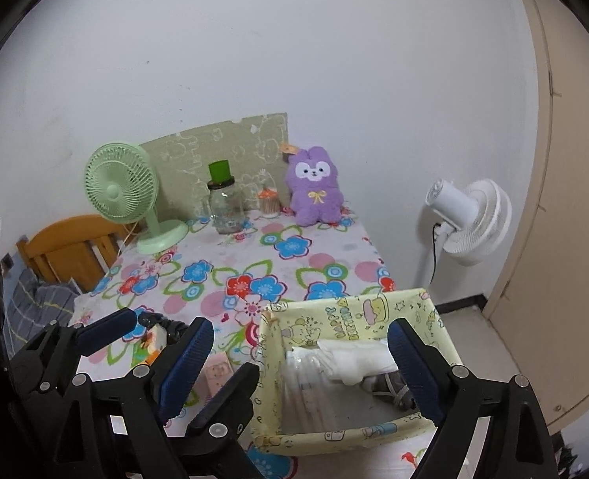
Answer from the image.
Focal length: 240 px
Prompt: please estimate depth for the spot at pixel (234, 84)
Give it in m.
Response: I'd say 0.55 m.

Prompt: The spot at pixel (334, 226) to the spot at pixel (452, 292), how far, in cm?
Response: It's about 89 cm.

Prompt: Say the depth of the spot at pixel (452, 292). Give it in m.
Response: Depth: 1.04 m.

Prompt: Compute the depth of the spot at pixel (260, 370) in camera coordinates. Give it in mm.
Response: About 195 mm from the camera.

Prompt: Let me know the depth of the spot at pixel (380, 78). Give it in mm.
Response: Approximately 553 mm.

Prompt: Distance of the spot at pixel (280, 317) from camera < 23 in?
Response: yes

